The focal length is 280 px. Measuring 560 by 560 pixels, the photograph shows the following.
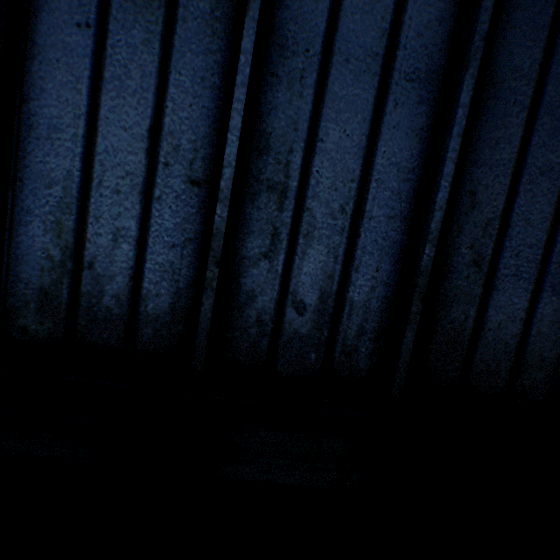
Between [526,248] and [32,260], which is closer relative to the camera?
[32,260]

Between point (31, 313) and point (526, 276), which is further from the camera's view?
point (526, 276)

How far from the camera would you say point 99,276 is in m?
1.90

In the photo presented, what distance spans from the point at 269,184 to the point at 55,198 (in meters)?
1.39

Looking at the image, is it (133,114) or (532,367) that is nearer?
(133,114)

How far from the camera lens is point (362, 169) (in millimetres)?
1944

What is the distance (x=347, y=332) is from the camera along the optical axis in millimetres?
2076

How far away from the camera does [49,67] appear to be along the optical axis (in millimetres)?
1729

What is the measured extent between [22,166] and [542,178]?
3568 mm

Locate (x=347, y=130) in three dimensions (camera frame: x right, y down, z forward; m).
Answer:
(0.46, -1.02, 1.91)

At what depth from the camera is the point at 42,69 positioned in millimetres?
1727

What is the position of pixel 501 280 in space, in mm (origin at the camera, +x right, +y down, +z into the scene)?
(1679, 3, 2119)

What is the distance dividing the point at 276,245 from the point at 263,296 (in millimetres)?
370

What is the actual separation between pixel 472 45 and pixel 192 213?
2107mm

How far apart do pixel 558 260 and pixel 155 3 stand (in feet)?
10.9

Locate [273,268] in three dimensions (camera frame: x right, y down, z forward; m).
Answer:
(-0.05, -0.08, 1.98)

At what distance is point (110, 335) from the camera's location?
6.39ft

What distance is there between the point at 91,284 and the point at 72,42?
1.50m

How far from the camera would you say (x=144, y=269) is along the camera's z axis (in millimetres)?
1913

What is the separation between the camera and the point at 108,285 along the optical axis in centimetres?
191

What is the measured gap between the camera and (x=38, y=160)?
179 centimetres
